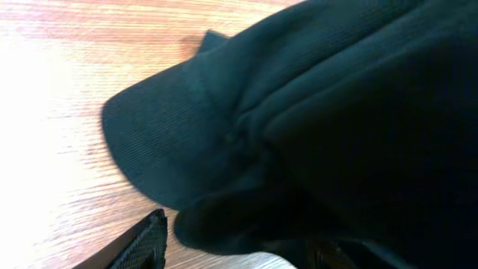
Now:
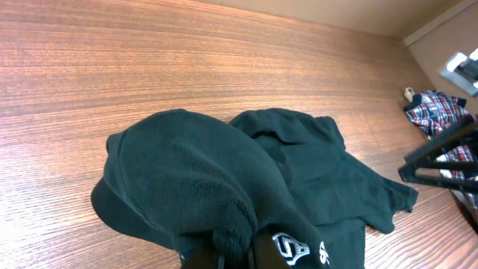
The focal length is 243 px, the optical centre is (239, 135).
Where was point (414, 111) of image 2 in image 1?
out of view
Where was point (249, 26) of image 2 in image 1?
out of view
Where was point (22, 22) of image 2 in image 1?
out of view
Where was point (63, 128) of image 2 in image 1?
[44, 14]
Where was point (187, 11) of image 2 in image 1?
out of view
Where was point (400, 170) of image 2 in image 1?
moved
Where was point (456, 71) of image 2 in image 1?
out of view
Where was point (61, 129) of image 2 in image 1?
[42, 16]
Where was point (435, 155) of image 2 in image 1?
moved
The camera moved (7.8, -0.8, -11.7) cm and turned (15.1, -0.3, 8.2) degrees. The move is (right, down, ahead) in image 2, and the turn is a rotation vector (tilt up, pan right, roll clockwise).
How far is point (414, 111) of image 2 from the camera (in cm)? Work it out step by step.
Match in image 1: out of view, so can't triangulate
Depth ~ 64.6 cm
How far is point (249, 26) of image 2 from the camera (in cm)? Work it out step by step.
Match in image 1: out of view, so can't triangulate
Depth ~ 52.1 cm
